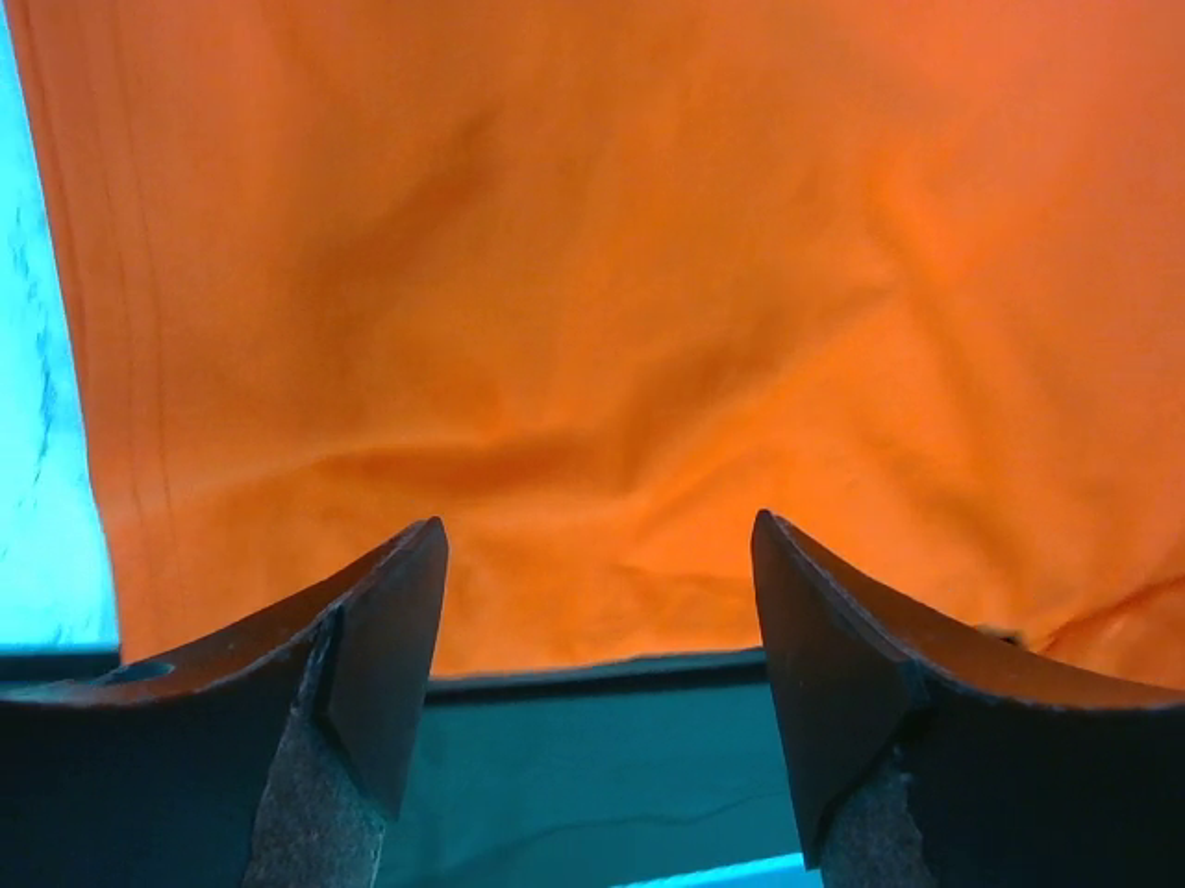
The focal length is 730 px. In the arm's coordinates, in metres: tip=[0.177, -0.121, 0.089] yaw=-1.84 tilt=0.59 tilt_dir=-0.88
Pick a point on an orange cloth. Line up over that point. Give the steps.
Orange cloth: pixel (586, 282)
Going straight down, the gripper lands at: (505, 417)
Error right in the picture: about 0.025 m
Error up in the picture: about 0.038 m
Picture right, in the arm's axes = (cos(yaw), sin(yaw)) = (cos(-1.84), sin(-1.84)) = (-0.266, -0.964)
Picture up, in the arm's axes = (-sin(yaw), cos(yaw)) = (0.964, -0.266)
Move = error right * picture right + error up * picture up = 0.025 * (-0.266, -0.964) + 0.038 * (0.964, -0.266) = (0.030, -0.034) m
New position = tip + move = (0.177, -0.121) + (0.030, -0.034) = (0.207, -0.155) m
Distance to move = sqrt(0.030^2 + (-0.034)^2) = 0.045 m
Lined up already (within 0.02 m)? 0.045 >= 0.02, so no
